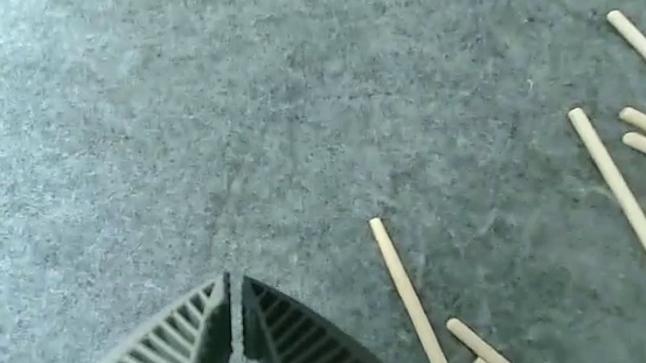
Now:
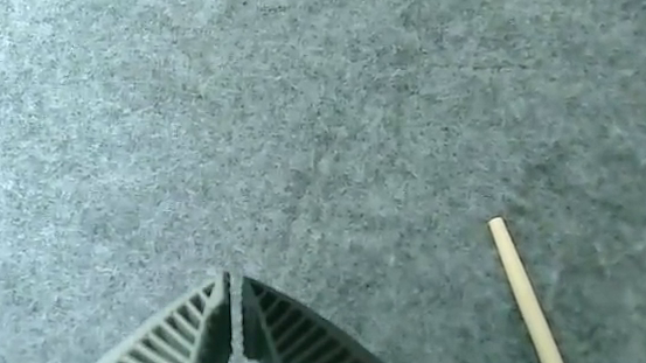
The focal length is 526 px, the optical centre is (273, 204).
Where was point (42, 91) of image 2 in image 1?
out of view
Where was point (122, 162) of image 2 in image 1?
[64, 199]
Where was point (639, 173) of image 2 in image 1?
[481, 171]
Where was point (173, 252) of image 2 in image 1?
[115, 271]
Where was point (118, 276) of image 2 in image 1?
[70, 295]
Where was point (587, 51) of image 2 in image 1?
[436, 78]
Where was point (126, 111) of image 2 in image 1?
[65, 155]
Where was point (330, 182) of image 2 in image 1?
[241, 200]
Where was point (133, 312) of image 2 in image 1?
[85, 324]
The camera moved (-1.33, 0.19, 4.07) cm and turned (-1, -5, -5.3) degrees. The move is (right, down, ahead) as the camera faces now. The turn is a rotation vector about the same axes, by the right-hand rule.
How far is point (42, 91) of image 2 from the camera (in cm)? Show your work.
Match in image 1: out of view, so can't triangulate
Estimated depth: about 20.7 cm
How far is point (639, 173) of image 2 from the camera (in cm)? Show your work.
Match in image 1: (481, 171)
Lens distortion: small
With the camera's turn undone = (481, 171) rotated by (1, 5, 5.3) degrees = (539, 183)
Parallax in x = 539 - 639 = -100 px
Pixels from centre = 539 - 273 = 266 px
Depth = (focal length * move right - pixels from centre * move ahead) / parallax = (526 * (-1.33) - 266 * 4.07) / (-100) = (-699.58 - 1082.62) / (-100) = -1782.2 / (-100) = 17.8 cm
